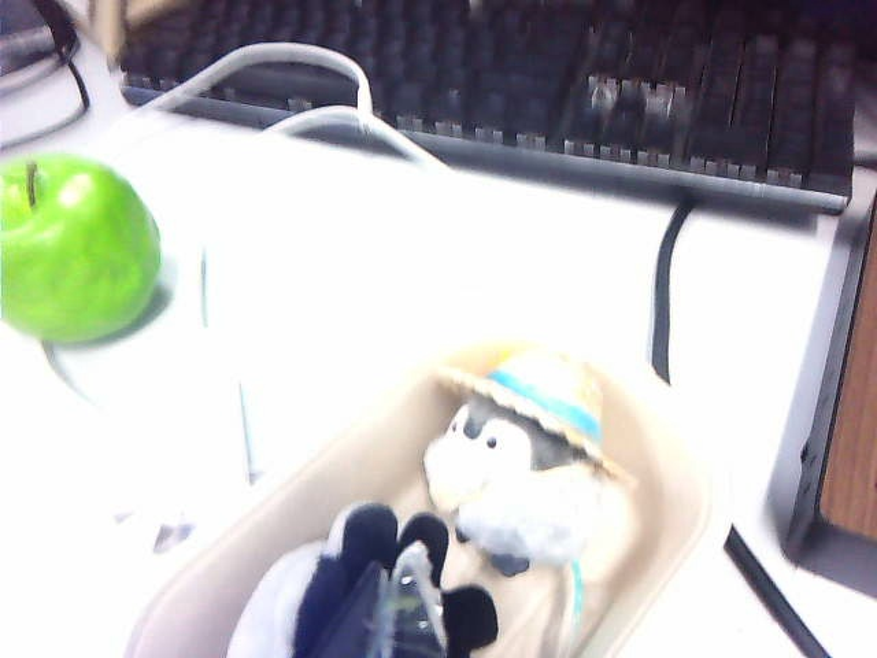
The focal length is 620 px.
(1) How far ahead along the tool axis is the green apple at column 80, row 252 from the TCP? Tell me briefly.
Solution: 0.163m or so.
(2) How far does the hand have to reach forward to get level with the wood-look power strip at column 832, row 533? Tell me briefly.
Solution: Roughly 0.074m ahead of the tips.
(3) Horizontally speaking, is the green apple at column 80, row 252 right of the tool tip? (yes/no)
Solution: No
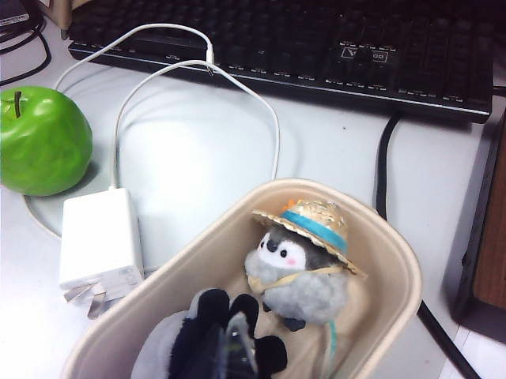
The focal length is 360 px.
(4) How far ahead along the tool axis is the green apple at column 44, row 129 from the TCP? Tell me briefly.
Solution: 0.166m or so.
(5) Horizontally speaking, is the green apple at column 44, row 129 right of the tool tip? (yes/no)
Solution: No
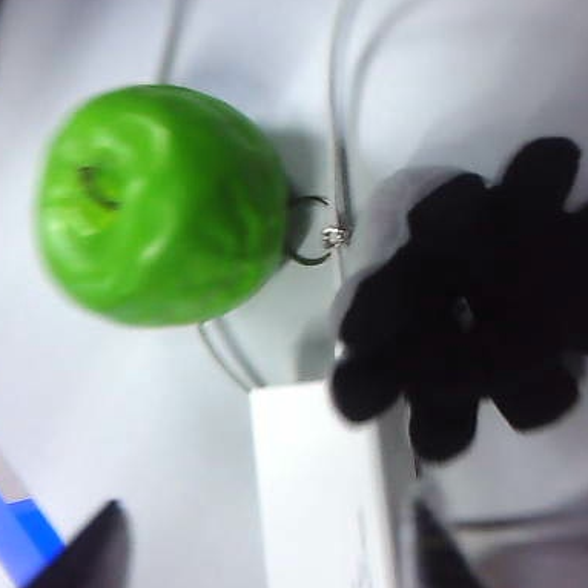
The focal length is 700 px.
(6) How far ahead along the tool axis is the green apple at column 163, row 189 from the TCP? Tell me briefly.
Solution: 0.110m or so.
(7) Horizontally speaking, is the green apple at column 163, row 189 right of the tool tip? (yes/no)
Solution: No
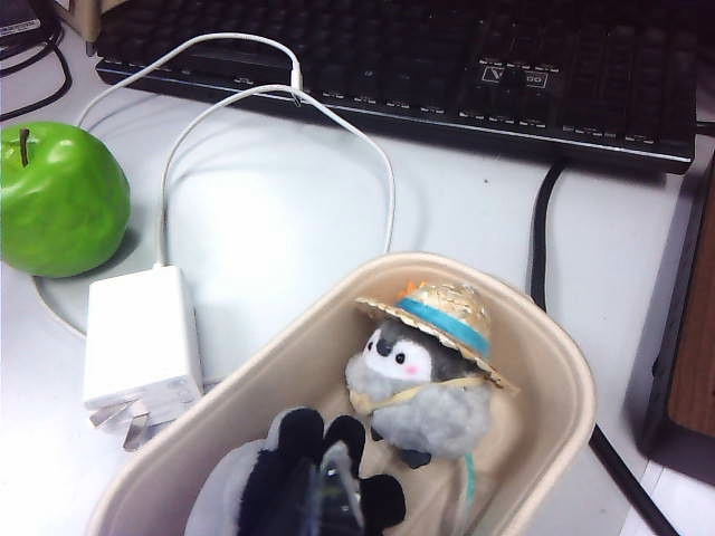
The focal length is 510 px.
(8) How far ahead along the tool axis is the green apple at column 63, row 183 from the TCP? Tell me briefly.
Solution: 0.166m or so.
(9) Horizontally speaking, is the green apple at column 63, row 183 right of the tool tip? (yes/no)
Solution: No
